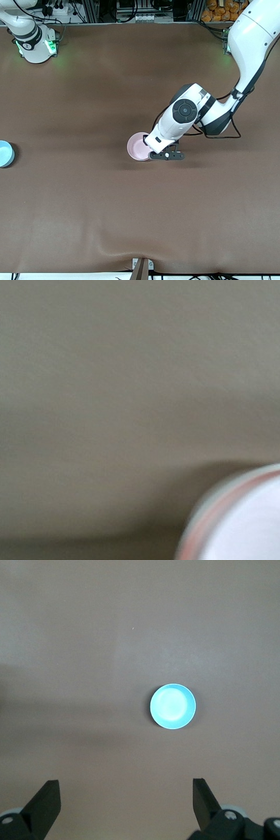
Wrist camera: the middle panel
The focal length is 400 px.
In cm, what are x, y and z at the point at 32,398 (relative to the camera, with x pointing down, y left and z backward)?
(-1.1, 5.5, -22.1)

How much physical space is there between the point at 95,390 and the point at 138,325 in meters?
0.041

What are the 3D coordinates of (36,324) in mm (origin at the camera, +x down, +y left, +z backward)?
(-48, 52, -219)

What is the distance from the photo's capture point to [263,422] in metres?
0.224

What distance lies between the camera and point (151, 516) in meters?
0.226

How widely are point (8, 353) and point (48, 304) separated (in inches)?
1.27

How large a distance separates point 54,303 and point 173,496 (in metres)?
0.120

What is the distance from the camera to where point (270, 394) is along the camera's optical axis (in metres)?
0.223

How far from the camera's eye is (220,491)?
20.5 cm

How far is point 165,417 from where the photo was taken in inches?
8.78

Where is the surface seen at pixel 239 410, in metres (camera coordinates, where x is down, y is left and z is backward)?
(-0.005, -0.056, -0.223)

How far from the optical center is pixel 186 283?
219 millimetres

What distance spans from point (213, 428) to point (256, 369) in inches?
1.61

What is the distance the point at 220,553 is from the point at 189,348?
11.4 cm

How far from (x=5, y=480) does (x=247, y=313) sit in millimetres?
159

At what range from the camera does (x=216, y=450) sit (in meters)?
0.224

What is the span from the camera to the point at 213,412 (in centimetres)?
22.3

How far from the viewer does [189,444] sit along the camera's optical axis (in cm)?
22.4
